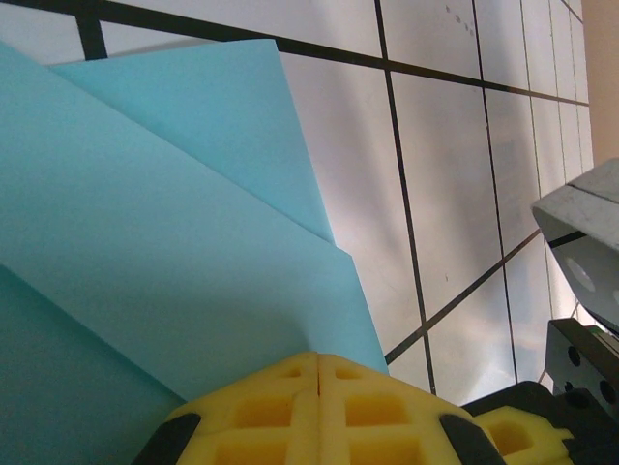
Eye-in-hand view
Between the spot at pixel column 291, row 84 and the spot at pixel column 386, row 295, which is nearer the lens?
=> the spot at pixel column 291, row 84
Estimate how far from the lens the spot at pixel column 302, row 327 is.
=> 9.5 centimetres
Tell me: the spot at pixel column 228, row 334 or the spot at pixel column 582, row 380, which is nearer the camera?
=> the spot at pixel column 228, row 334
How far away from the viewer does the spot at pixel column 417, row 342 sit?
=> 14.5 centimetres
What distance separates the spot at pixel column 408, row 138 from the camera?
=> 14.6 centimetres
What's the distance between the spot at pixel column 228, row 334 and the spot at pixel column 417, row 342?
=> 8.9 centimetres
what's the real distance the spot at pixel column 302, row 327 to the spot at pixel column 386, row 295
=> 4.6 centimetres
